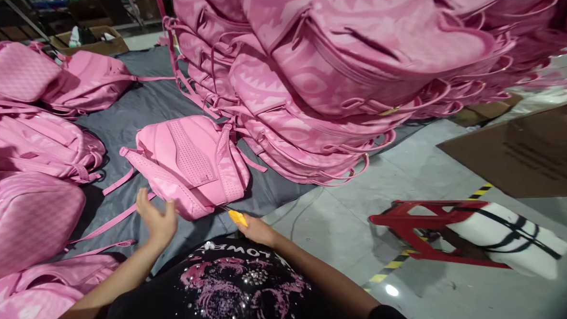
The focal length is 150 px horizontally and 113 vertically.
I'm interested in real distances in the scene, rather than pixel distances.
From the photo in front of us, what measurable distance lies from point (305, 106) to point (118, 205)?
0.804 m

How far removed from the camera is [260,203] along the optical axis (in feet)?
1.987

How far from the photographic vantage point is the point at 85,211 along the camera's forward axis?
394 millimetres

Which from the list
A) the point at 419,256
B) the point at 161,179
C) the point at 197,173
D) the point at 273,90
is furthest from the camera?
the point at 419,256

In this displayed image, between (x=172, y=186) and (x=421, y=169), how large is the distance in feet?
9.046

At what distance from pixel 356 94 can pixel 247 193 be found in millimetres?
501

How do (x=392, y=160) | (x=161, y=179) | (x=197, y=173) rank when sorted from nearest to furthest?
(x=161, y=179) → (x=197, y=173) → (x=392, y=160)

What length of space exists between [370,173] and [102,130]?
239.0 centimetres

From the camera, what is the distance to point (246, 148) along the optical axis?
69.9 cm

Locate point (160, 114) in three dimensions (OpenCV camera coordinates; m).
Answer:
(-0.651, -0.335, 0.651)

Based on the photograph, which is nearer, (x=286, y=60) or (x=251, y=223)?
(x=286, y=60)

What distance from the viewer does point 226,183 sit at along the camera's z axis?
1.422 ft

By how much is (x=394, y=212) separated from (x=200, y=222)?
1745 mm

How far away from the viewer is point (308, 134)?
16.62 inches

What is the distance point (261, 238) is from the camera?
0.377m

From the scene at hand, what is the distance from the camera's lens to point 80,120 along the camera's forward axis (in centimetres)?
47.5

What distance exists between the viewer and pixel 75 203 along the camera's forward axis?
0.979 ft

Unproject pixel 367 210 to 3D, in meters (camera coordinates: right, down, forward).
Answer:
(0.706, 0.630, 1.799)

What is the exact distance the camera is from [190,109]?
723 mm

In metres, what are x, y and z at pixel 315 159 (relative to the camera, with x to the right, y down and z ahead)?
(0.076, 0.001, 0.480)

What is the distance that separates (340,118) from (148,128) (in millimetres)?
618

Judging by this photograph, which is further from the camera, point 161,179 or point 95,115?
point 95,115
